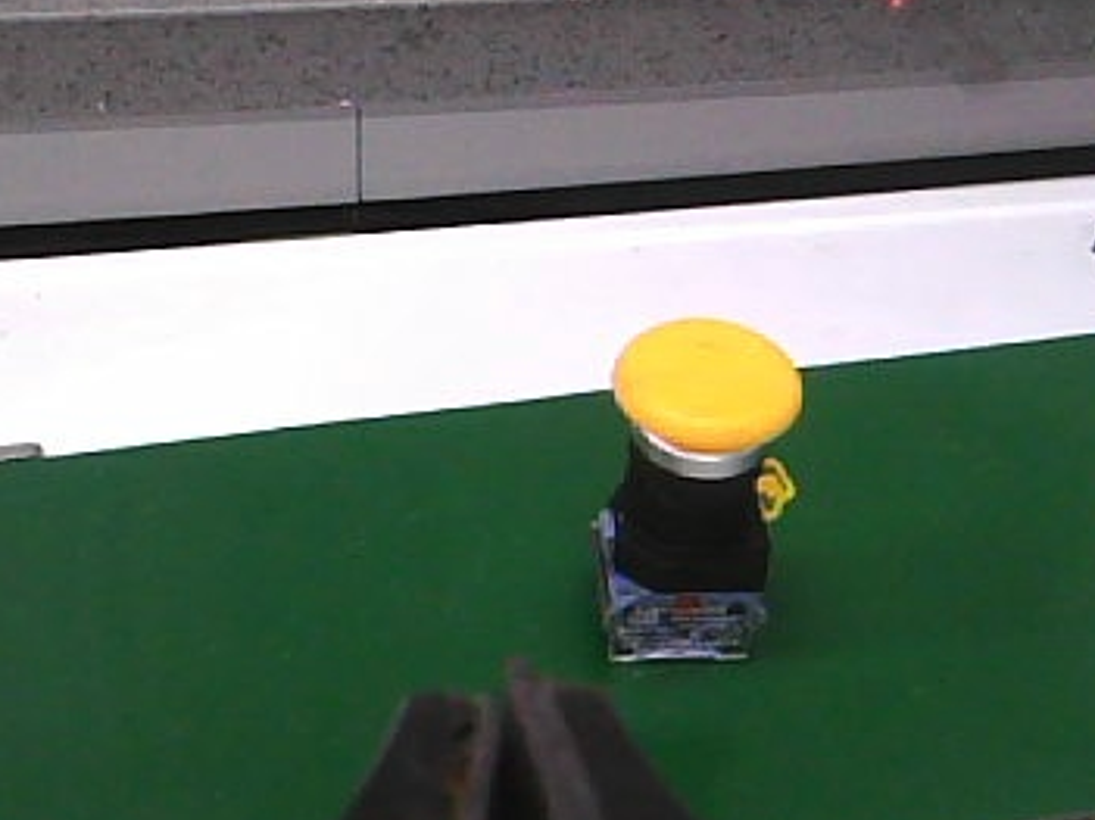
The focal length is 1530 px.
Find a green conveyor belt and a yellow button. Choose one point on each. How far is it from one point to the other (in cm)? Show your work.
Green conveyor belt: pixel (23, 724), depth ≈ 32.9 cm
Yellow button: pixel (709, 385), depth ≈ 30.4 cm
Gap in the image plane ≈ 16.1 cm
Depth gap = 32.9 − 30.4 = 2.5 cm
Straight-line distance = √(gap in the image plane² + depth gap²) = √(16.1² + 2.5²) = 16.3 cm
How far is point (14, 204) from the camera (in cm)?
55.7
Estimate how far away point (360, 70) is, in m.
0.532
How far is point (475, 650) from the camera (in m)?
0.348
